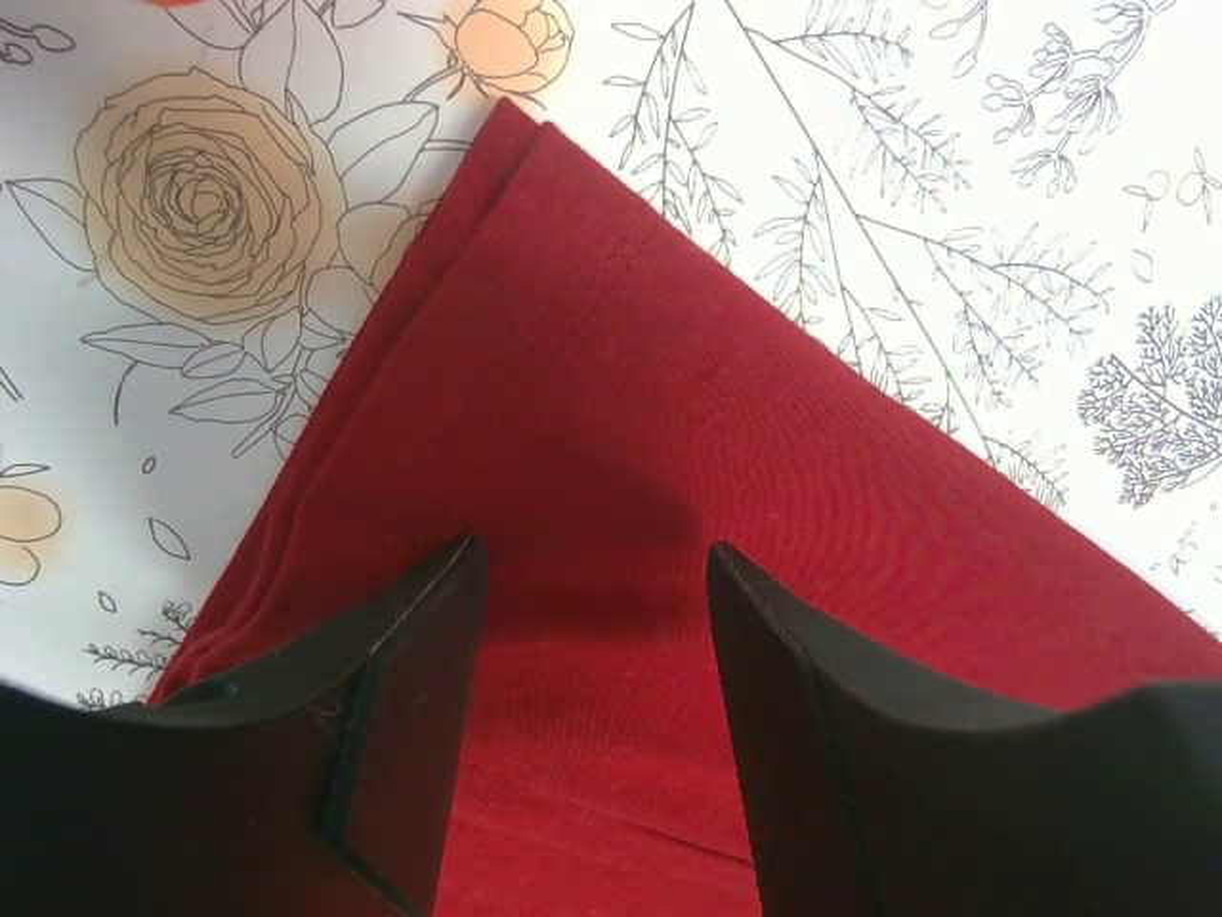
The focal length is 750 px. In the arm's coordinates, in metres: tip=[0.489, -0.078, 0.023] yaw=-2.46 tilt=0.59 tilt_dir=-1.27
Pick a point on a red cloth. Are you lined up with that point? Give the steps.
Red cloth: pixel (562, 386)
Where the gripper would land: (584, 547)
Error right in the picture ≈ -0.005 m
Error up in the picture ≈ 0.034 m
Picture right, in the arm's axes = (cos(yaw), sin(yaw)) = (cos(-2.46), sin(-2.46)) = (-0.777, -0.630)
Picture up, in the arm's axes = (-sin(yaw), cos(yaw)) = (0.630, -0.777)
Move = error right × picture right + error up × picture up = -0.005 × (-0.777, -0.630) + 0.034 × (0.630, -0.777) = (0.025, -0.023) m
New position = tip + move = (0.489, -0.078) + (0.025, -0.023) = (0.514, -0.101) m
Distance to move = √(0.025² + (-0.023)²) = 0.034 m
Lined up (within 0.02 m)? 0.034 ≥ 0.02, so no
